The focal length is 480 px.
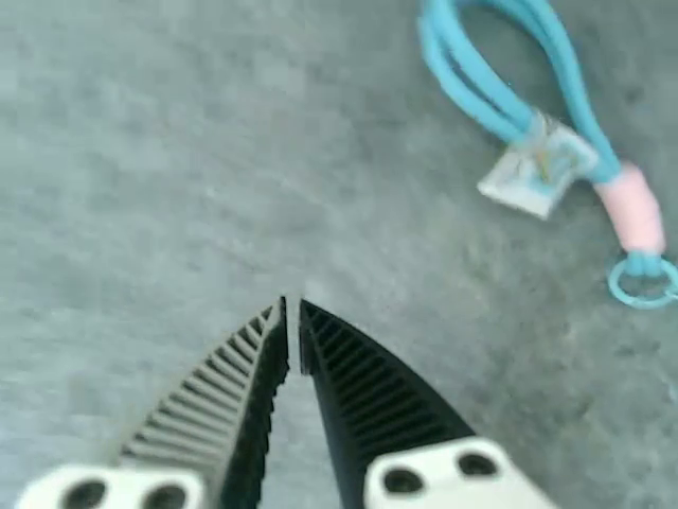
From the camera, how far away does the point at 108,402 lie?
20.5 cm

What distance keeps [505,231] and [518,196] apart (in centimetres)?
1.4

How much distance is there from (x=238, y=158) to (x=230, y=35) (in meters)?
0.04

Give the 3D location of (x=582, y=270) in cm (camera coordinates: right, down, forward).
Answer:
(9.2, 0.5, 17.9)

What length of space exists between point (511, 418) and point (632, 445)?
59mm

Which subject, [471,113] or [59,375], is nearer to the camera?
[471,113]

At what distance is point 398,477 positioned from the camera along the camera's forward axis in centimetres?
7.3

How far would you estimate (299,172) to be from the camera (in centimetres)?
16.6

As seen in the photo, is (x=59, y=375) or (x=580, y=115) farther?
(x=59, y=375)

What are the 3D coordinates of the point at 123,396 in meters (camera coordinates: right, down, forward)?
(-0.090, 0.059, 0.204)

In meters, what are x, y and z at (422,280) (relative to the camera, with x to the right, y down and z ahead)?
(0.033, 0.009, 0.182)

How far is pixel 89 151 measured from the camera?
164mm

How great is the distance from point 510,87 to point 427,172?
0.04 meters

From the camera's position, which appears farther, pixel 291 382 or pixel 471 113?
pixel 291 382

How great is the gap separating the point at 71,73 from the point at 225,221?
0.221 feet

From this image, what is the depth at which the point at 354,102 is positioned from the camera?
0.16m

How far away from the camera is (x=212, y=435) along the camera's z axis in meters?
0.08

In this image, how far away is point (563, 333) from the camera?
18.9 centimetres

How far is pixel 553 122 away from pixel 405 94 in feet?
0.16

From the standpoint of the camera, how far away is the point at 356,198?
17.0 cm

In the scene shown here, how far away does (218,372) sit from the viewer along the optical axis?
0.320ft
